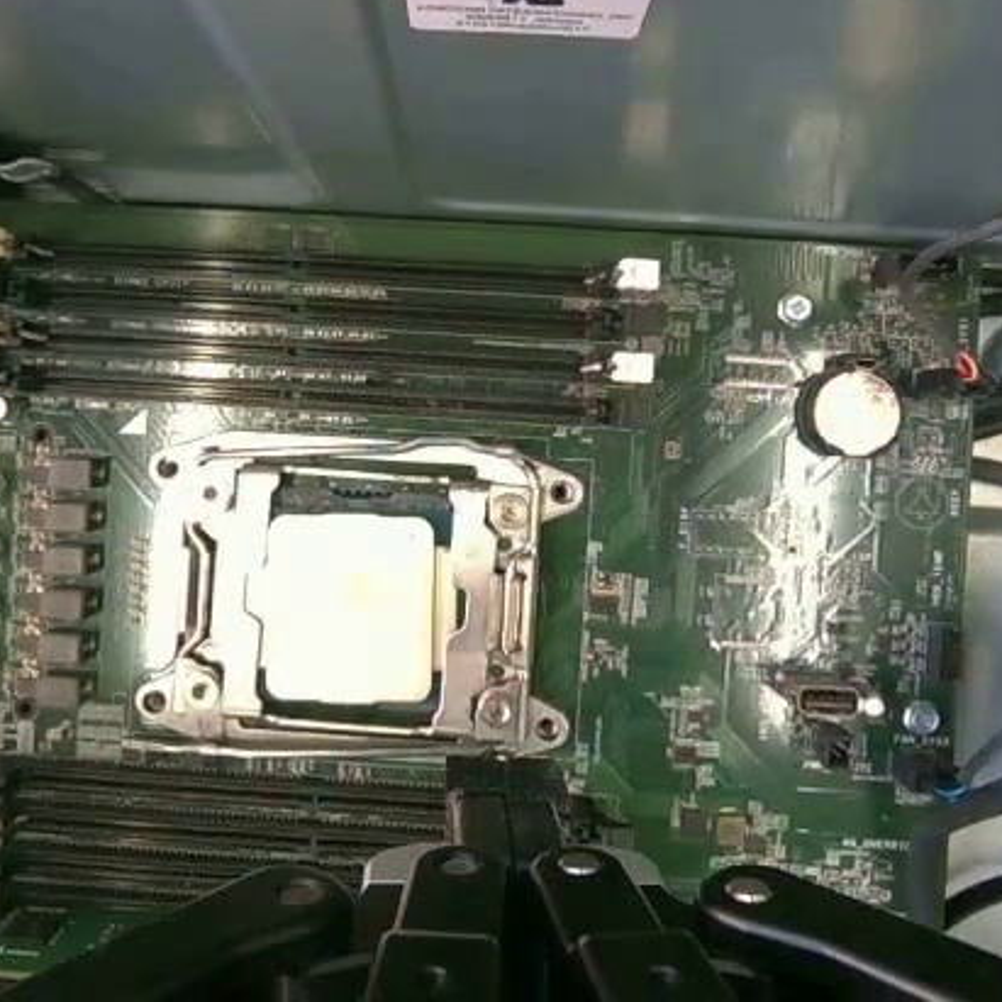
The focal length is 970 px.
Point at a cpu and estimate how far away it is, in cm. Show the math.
Location: (357, 610)
Opposite edges: (334, 702), (346, 513)
Size in the image = √((346 − 334)² + (702 − 513)²) = 189 px
True size ≈ 4.4 cm
Depth = focal length × true size / size in the image = 970 × 4.4 / 189 = 22.6 cm
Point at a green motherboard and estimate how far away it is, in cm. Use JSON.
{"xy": [739, 561], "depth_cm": 23.1}
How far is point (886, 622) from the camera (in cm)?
23.0
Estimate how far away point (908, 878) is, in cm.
22.8
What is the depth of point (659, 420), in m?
0.232
